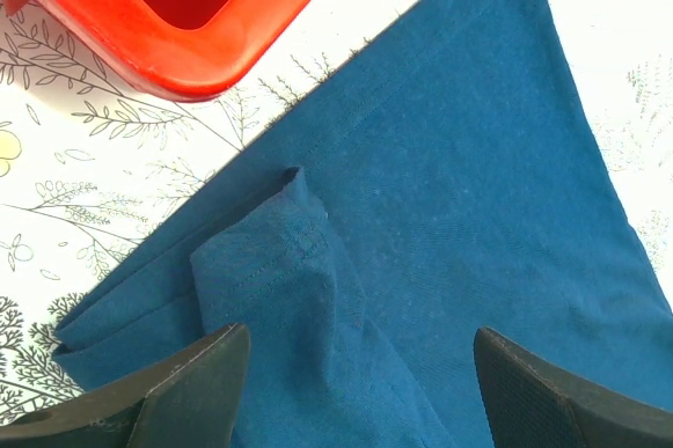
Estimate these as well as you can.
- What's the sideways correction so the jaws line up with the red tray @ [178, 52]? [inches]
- Left by 1.7 in.
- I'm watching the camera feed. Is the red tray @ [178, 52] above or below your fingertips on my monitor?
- Above.
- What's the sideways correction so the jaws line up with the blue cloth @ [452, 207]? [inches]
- Right by 2.0 in.
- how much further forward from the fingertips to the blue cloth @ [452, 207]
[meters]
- 0.110 m.
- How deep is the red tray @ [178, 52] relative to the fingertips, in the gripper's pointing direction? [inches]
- 1.1 in.
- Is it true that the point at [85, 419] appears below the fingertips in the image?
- Yes.
